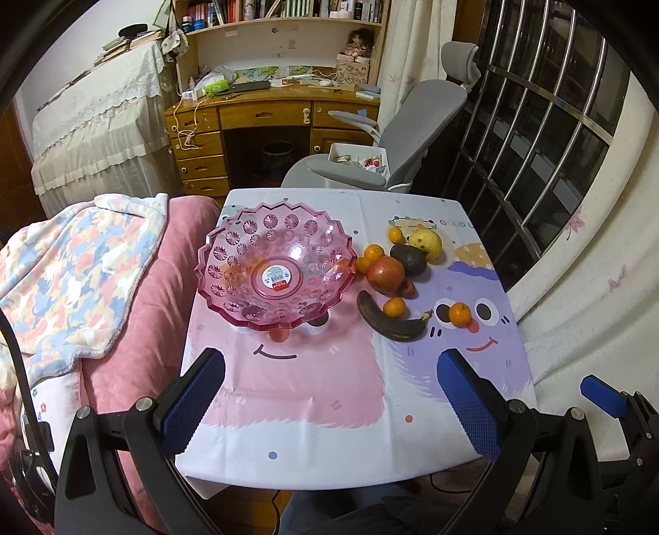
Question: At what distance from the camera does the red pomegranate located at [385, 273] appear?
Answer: About 0.421 m

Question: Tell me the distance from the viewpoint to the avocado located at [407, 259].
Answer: About 0.459 m

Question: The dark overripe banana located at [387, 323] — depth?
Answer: About 0.403 m

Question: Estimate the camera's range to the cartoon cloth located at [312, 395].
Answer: About 0.353 m

